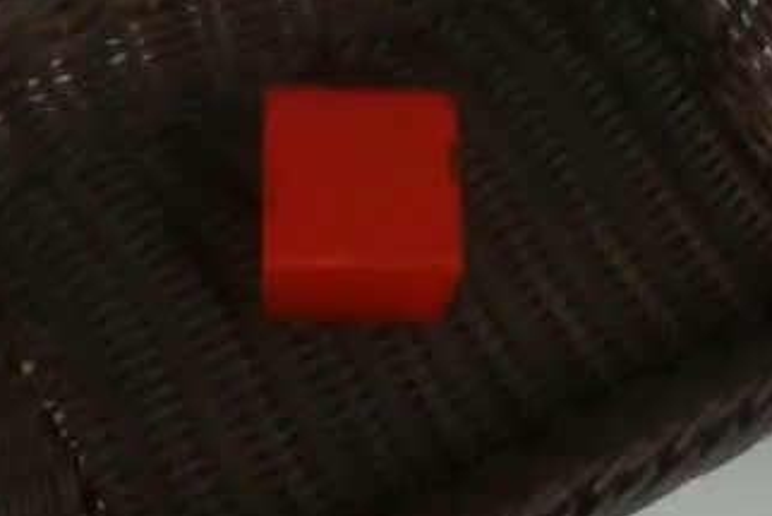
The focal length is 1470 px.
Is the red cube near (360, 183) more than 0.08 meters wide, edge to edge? no
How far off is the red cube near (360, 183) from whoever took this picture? about 0.372 meters
